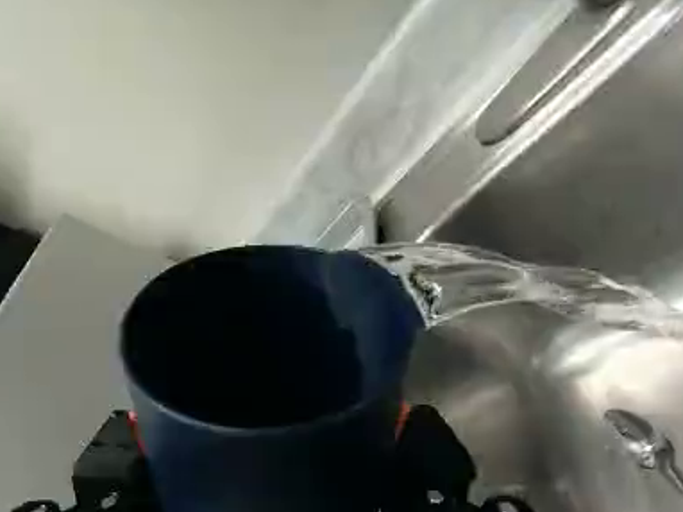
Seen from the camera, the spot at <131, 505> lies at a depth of 10.5 centimetres.
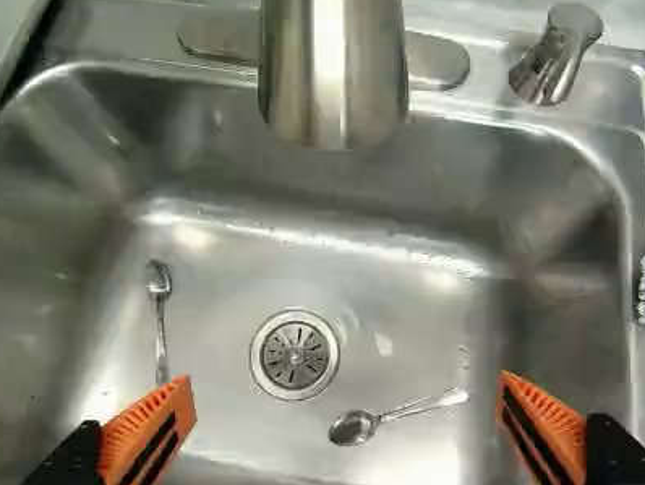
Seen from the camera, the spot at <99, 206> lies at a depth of 48.2 centimetres.
